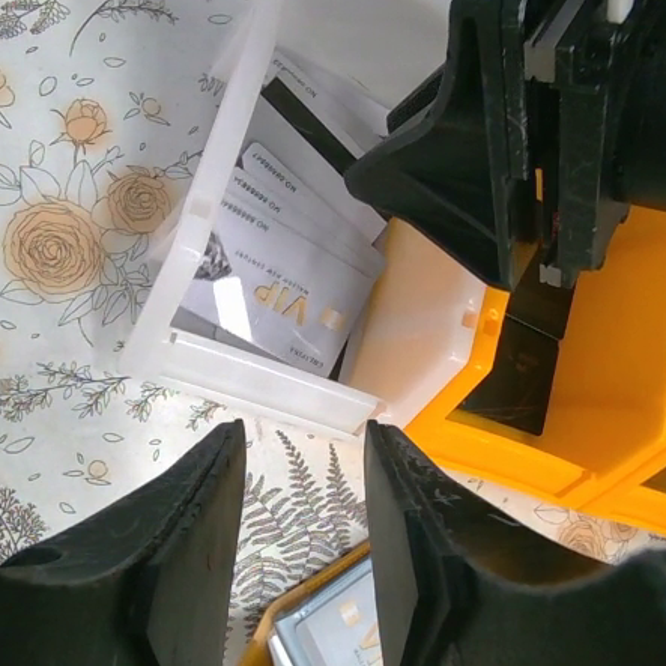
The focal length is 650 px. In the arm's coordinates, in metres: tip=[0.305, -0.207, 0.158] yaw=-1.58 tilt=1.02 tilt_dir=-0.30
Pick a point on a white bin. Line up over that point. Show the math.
White bin: at (367, 33)
Where the gripper would land: (168, 426)
Offset right in the image ≈ 0.077 m
Offset up in the image ≈ 0.178 m
Image right, in the arm's axes = (cos(yaw), sin(yaw)) = (cos(-1.58), sin(-1.58)) = (-0.009, -1.000)
Image up, in the arm's axes = (-sin(yaw), cos(yaw)) = (1.000, -0.009)
Move = offset right × image right + offset up × image up = 0.077 × (-0.009, -1.000) + 0.178 × (1.000, -0.009) = (0.177, -0.079) m
Target = tip + move = (0.305, -0.207) + (0.177, -0.079) = (0.482, -0.286) m
Length of the move = √(0.177² + (-0.079)²) = 0.194 m
Already lined up (within 0.02 m)? 0.194 ≥ 0.02, so no
